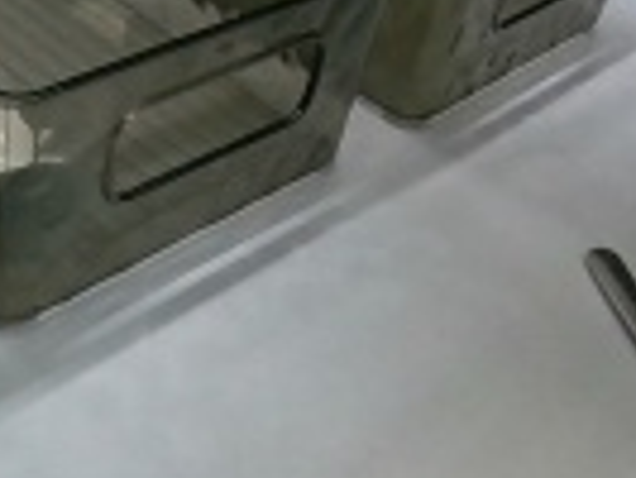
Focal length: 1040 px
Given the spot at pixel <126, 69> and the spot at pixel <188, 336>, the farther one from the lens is the spot at pixel <188, 336>.
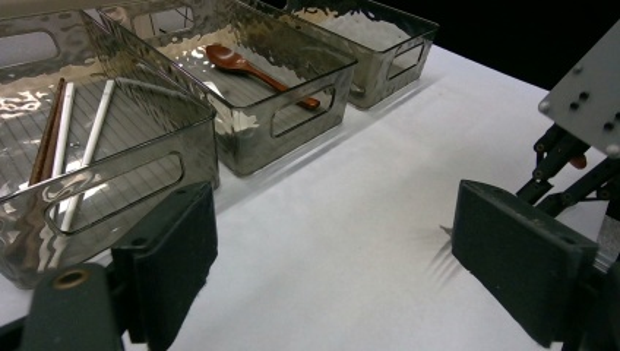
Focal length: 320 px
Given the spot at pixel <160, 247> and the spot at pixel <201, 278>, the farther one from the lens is the spot at pixel <201, 278>.
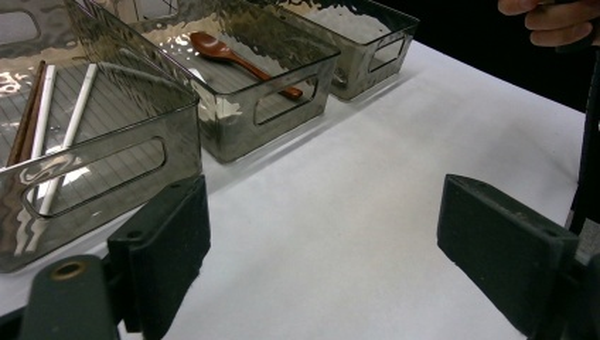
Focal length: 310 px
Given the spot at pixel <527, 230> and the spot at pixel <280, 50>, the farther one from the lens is the spot at pixel <280, 50>.
